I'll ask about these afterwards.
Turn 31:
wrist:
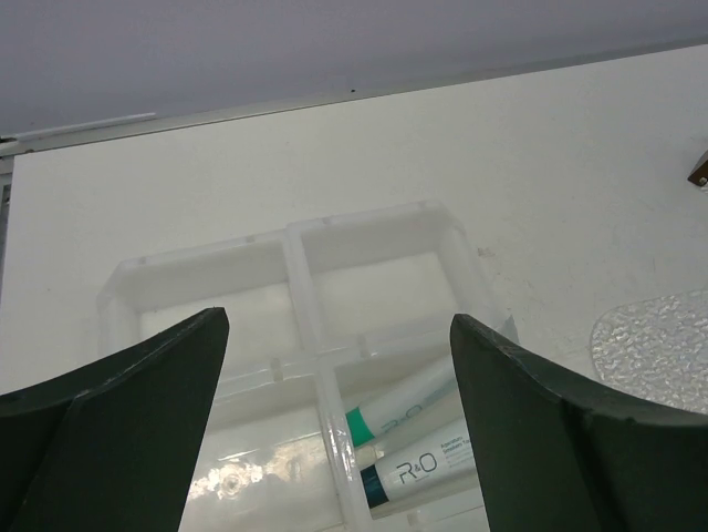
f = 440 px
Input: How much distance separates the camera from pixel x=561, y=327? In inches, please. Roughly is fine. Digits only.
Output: 17
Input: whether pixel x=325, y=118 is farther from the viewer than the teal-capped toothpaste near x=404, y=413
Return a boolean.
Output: true
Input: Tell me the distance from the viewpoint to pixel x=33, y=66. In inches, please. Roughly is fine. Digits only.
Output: 18
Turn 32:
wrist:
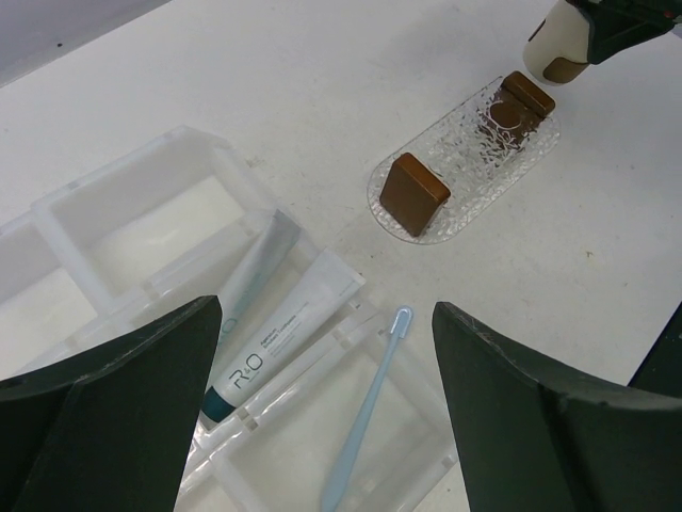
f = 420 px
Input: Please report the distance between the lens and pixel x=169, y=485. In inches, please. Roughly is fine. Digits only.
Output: 4
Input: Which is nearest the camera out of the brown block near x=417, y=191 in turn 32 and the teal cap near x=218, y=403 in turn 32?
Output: teal cap
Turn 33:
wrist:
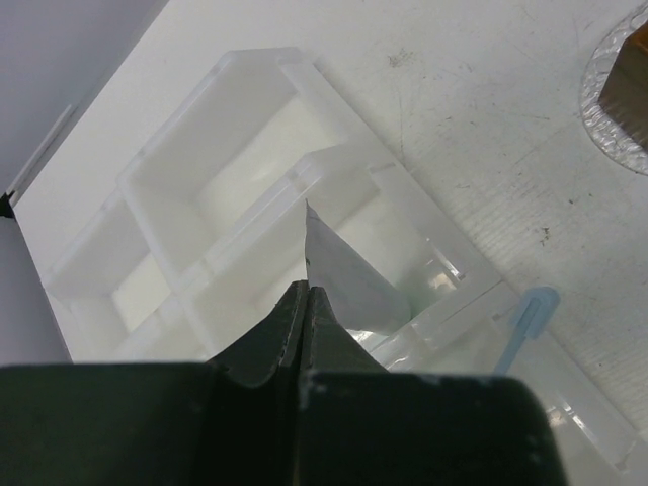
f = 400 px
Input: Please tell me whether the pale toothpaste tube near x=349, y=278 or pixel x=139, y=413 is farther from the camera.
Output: pale toothpaste tube near x=349, y=278
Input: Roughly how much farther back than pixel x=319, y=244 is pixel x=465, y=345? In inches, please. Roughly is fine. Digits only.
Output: 4
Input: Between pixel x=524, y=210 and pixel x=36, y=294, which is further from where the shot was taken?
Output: pixel x=36, y=294
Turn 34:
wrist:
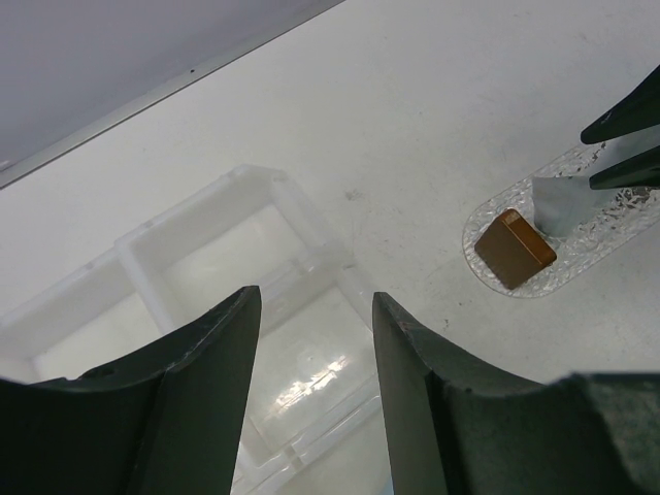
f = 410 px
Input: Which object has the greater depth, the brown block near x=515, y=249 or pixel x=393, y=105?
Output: pixel x=393, y=105
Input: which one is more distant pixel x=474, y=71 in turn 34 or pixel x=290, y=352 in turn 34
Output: pixel x=474, y=71 in turn 34
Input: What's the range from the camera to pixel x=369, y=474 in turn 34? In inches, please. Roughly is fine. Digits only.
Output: 14
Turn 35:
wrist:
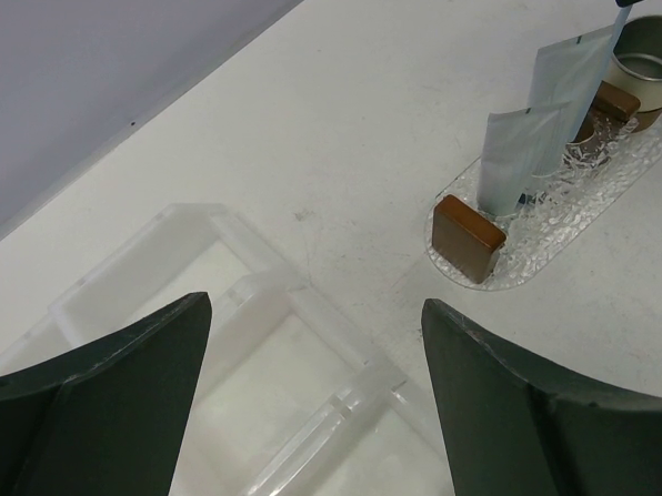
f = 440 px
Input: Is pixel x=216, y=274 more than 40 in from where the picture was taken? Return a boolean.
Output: false
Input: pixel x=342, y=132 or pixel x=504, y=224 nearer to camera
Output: pixel x=504, y=224
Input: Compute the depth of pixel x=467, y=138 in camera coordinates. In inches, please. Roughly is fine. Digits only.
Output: 19
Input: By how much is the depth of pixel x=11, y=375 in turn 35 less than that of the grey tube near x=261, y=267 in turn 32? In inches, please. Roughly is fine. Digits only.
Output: 11
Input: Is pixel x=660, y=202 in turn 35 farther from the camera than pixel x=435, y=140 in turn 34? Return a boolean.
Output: false
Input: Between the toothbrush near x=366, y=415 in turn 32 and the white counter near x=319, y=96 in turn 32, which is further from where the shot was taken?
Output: white counter
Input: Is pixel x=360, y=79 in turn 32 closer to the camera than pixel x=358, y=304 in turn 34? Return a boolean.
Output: false
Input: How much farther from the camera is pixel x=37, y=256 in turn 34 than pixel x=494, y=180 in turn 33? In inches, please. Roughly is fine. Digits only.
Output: 7
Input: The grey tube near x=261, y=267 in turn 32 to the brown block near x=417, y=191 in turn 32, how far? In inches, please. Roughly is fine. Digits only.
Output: 6
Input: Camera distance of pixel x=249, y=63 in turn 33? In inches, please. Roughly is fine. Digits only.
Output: 12
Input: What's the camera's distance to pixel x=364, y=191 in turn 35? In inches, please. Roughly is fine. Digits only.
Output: 18
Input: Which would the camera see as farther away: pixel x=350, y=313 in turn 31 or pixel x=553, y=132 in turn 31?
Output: pixel x=553, y=132 in turn 31
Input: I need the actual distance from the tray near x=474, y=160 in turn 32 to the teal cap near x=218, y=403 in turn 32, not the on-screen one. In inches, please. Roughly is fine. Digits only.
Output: 15
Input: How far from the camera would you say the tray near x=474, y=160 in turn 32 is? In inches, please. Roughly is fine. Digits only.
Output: 19
